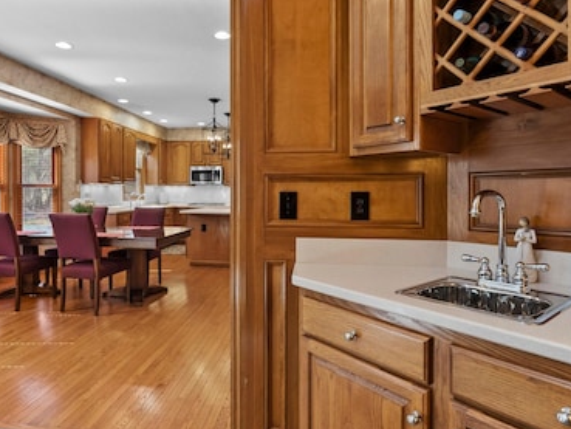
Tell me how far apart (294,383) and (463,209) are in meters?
0.98

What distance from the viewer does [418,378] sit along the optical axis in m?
1.30

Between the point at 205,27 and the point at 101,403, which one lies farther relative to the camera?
the point at 205,27

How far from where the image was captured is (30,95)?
5.36 metres

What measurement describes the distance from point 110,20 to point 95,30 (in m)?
0.31

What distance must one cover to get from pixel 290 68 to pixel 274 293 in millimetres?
943

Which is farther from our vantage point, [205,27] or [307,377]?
[205,27]

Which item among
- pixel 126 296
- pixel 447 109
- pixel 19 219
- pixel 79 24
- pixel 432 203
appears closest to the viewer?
pixel 447 109

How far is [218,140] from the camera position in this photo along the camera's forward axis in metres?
9.50

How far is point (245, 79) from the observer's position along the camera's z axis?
1961mm

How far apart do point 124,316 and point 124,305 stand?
1.36 ft

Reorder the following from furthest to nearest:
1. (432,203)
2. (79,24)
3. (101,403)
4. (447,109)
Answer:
(79,24), (101,403), (432,203), (447,109)

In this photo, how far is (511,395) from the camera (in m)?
1.09

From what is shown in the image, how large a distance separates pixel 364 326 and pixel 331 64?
105cm

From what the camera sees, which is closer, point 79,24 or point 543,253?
point 543,253

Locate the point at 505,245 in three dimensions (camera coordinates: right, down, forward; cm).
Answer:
(75, 10, 167)

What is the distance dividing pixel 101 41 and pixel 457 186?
12.7ft

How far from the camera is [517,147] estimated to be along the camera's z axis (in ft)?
5.78

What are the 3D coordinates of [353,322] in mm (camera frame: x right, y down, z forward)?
(207, 333, 1493)

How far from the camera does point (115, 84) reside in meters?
6.19

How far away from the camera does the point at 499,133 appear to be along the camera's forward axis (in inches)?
71.2

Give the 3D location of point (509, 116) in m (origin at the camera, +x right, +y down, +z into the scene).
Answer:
(0.82, -0.36, 1.77)

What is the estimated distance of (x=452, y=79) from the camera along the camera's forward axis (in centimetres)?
162
